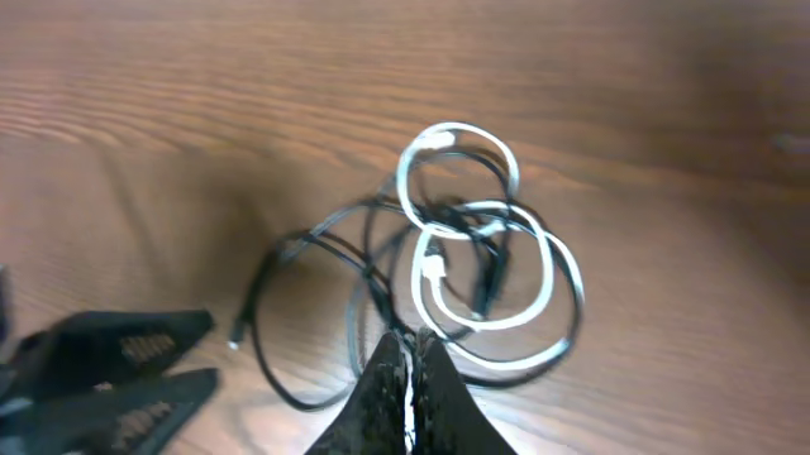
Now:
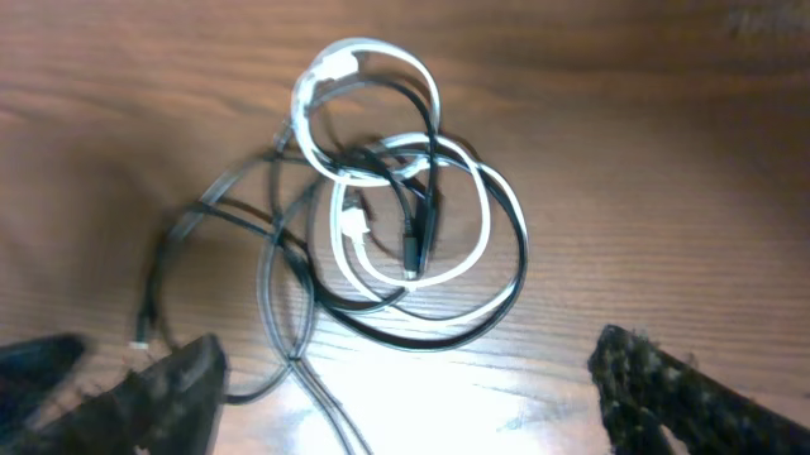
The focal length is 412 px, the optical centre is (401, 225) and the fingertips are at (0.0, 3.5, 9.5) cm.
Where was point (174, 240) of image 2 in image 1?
[280, 261]
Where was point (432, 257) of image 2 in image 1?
[496, 305]
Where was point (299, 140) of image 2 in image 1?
[399, 194]
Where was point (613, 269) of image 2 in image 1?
[659, 340]
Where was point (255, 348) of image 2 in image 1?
[330, 364]
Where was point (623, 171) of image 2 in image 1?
[672, 254]
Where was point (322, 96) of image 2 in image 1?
[420, 161]
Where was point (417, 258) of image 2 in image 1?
[483, 304]
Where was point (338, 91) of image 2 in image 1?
[433, 158]
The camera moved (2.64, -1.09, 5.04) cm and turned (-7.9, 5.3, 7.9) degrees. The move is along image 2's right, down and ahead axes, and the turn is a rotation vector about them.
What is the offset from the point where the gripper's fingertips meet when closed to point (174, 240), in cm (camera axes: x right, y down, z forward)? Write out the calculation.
Same point in image 1: (280, 261)
Lens distortion: small
Without the rotation = (280, 261) rotated by (7.9, -5.3, -7.9) degrees = (241, 224)
Parallax in x = 241 - 174 = 67 px
Pixels from centre = 241 - 401 = -160 px
Depth = (focal length * move right - pixels from centre * move ahead) / parallax = (412 * 2.64 - (-160) * 5.04) / 67 = (1087.68 - (-806.4)) / 67 = 1894.08 / 67 = 28.3 cm
Right of the camera ~ -15.7 cm
Down from the camera ~ 1.1 cm
From the fingertips = (right, down, depth) - fingertips = (-15.7, 1.1, 28.3) - (0.0, 3.5, 9.5) = (-15.7, -2.4, 18.8) cm
Is that point where the fingertips would close? no
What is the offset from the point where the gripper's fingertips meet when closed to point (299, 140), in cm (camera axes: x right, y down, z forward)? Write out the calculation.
Same point in image 1: (399, 194)
Lens distortion: small
Without the rotation = (399, 194) rotated by (7.9, -5.3, -7.9) degrees = (352, 139)
Parallax in x = 352 - 299 = 53 px
Pixels from centre = 352 - 401 = -49 px
Depth = (focal length * move right - pixels from centre * move ahead) / parallax = (412 * 2.64 - (-49) * 5.04) / 53 = (1087.68 - (-246.96)) / 53 = 1334.64 / 53 = 25.2 cm
Right of the camera = (x - centre x) * depth / focal length = (299 - 401) * 25.2 / 412 = -6.2 cm
Down from the camera = (y - centre y) * depth / focal length = (140 - 225) * 25.2 / 412 = -5.2 cm
From the fingertips = (right, down, depth) - fingertips = (-6.2, -5.2, 25.2) - (0.0, 3.5, 9.5) = (-6.2, -8.7, 15.7) cm
Is that point where the fingertips would close? no
